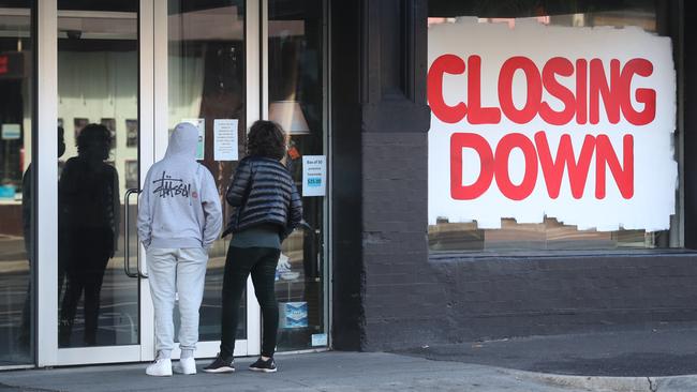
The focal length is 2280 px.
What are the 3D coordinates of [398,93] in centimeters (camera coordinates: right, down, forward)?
(40, -83, 1852)

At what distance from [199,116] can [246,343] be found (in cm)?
183

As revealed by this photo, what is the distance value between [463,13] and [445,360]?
3.82 meters

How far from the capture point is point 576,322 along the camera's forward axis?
1978 cm

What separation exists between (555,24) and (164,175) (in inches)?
239

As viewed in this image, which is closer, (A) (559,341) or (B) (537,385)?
(B) (537,385)

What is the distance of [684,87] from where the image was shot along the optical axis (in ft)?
69.1

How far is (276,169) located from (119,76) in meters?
2.18

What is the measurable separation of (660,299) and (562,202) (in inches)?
48.2

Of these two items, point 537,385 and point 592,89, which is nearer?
point 537,385

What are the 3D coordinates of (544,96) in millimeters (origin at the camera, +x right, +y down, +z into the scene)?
(1742, -883, 20312)

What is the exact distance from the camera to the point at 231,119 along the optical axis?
1811 centimetres

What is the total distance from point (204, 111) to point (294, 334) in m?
2.00

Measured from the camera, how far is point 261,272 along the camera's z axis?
15.9m

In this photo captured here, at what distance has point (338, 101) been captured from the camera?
18.6m

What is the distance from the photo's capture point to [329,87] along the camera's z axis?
1877 cm

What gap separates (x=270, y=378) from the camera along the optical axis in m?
15.7

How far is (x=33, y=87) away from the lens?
16.8 meters

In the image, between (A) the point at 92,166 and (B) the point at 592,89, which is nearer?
(A) the point at 92,166

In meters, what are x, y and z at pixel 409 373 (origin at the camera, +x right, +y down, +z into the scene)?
(0.43, 1.26, 16.16)

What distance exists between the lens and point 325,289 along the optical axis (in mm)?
18750
